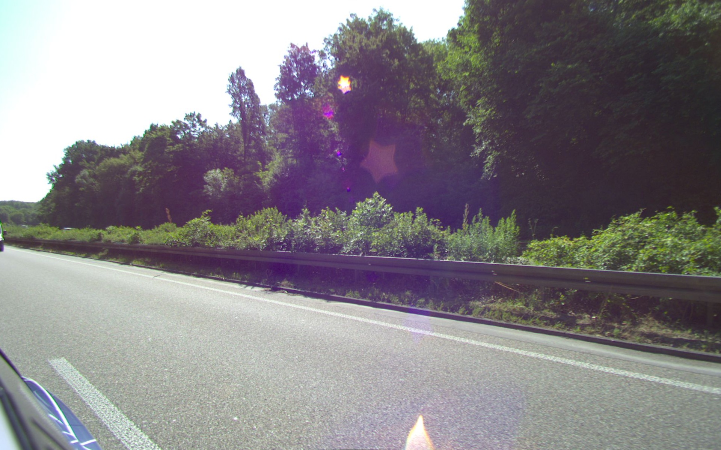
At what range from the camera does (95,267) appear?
15571 millimetres

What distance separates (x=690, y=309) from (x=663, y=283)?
687 mm

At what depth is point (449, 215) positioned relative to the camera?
83.9 feet

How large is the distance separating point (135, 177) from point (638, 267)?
225ft

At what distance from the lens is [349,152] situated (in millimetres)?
29770

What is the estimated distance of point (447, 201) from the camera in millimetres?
25501

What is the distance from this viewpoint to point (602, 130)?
17.1m

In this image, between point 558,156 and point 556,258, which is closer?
point 556,258

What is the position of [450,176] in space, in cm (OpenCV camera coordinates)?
(661, -318, 2606)

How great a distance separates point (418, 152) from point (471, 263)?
81.4ft

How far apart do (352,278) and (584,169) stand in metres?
17.0

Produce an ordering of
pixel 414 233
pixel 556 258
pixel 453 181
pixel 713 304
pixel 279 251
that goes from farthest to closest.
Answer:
1. pixel 453 181
2. pixel 279 251
3. pixel 414 233
4. pixel 556 258
5. pixel 713 304

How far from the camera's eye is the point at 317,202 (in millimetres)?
33999

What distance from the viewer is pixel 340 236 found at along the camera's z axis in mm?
9073

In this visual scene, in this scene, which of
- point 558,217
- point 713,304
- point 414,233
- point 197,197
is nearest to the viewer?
point 713,304

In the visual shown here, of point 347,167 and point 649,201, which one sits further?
point 347,167

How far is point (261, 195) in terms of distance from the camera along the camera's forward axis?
132 feet

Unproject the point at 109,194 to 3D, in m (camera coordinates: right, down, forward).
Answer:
(-42.15, -4.86, 64.33)

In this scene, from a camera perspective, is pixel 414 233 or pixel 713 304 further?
pixel 414 233

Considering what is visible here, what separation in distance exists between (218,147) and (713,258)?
202ft

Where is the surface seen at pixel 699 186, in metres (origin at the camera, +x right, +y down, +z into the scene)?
(16.00, -1.67, 17.39)

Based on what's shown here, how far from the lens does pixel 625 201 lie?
2044cm

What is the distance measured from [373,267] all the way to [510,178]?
722 inches
